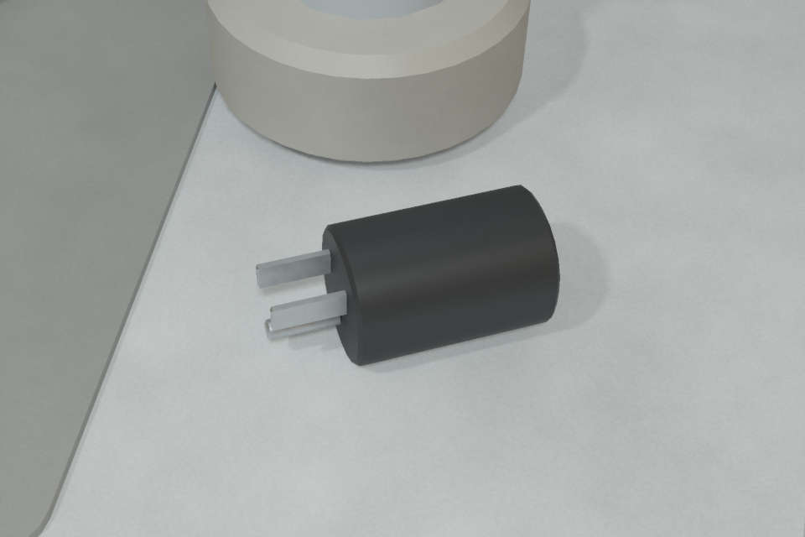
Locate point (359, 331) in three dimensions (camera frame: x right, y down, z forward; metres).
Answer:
(-0.009, 0.013, 0.280)

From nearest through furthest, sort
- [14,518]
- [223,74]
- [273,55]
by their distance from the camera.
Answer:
[14,518]
[273,55]
[223,74]

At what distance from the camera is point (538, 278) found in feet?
0.942

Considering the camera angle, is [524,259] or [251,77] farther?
[251,77]

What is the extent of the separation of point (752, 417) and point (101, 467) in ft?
0.469

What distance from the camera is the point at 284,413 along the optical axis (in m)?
0.290

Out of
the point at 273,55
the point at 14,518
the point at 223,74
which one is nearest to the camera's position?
the point at 14,518

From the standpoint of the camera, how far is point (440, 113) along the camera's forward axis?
33.0 centimetres

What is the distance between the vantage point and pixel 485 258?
0.929 ft

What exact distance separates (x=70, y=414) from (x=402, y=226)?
3.26 inches

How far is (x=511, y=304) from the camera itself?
0.289 meters

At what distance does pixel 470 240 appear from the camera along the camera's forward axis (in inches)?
11.17

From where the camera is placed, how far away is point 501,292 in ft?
0.937

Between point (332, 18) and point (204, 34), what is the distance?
0.064 metres

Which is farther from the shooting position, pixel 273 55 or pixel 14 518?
pixel 273 55

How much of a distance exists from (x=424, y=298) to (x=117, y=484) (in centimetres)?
7.6

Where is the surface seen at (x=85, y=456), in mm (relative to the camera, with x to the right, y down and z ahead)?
(-68, 40, 280)

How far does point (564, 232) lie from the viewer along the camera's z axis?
12.99 inches

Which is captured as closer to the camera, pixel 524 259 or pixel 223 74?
pixel 524 259

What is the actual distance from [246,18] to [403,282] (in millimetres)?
88

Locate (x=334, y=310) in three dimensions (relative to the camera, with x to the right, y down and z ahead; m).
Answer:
(-0.015, 0.009, 0.284)

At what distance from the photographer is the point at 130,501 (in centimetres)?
27.3

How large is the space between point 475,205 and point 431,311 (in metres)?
0.026
